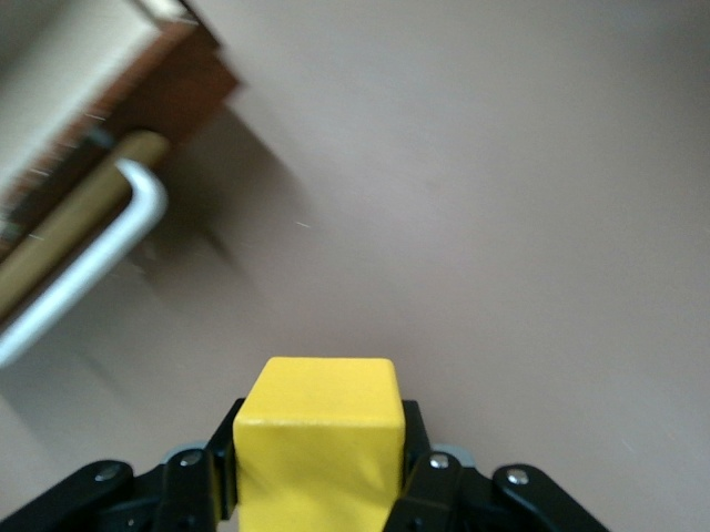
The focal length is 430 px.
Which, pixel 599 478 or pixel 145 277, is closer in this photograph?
pixel 599 478

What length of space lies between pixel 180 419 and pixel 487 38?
0.445 m

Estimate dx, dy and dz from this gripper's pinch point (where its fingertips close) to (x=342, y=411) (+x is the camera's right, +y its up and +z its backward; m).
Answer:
(0.006, 0.016, 0.034)

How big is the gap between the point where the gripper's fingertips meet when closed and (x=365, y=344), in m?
0.220

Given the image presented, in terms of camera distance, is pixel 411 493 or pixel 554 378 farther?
pixel 554 378

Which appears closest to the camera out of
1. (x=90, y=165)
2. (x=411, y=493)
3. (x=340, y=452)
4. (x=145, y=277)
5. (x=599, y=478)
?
(x=411, y=493)

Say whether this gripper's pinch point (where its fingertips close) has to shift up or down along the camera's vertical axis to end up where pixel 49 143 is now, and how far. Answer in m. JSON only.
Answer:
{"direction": "up", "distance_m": 0.121}

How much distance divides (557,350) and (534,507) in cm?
29.9

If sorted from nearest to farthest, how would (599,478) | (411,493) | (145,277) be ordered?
(411,493)
(599,478)
(145,277)

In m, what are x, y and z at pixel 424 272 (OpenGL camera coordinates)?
(0.058, -0.004, -0.378)

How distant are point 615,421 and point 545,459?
6.6 centimetres

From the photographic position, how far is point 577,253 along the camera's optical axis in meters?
0.363

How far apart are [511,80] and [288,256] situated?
0.819 ft

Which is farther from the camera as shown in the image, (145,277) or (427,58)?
(145,277)

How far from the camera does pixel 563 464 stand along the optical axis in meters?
0.363

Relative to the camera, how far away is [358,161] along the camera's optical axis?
384mm

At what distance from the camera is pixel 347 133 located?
1.265ft

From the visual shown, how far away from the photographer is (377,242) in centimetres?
38.2

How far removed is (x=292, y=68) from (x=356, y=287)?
209 mm

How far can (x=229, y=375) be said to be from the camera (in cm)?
39.7

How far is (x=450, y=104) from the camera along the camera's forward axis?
37.6 cm

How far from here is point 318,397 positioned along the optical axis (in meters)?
0.137

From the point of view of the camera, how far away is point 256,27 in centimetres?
39.5

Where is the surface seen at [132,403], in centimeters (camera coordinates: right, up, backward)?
(-21.5, -13.0, -40.7)

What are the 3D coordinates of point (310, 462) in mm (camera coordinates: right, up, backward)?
(-14, -58, -128)

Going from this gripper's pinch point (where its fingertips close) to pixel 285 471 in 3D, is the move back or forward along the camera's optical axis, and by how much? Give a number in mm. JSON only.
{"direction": "back", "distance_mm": 35}

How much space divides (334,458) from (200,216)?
32.4 cm
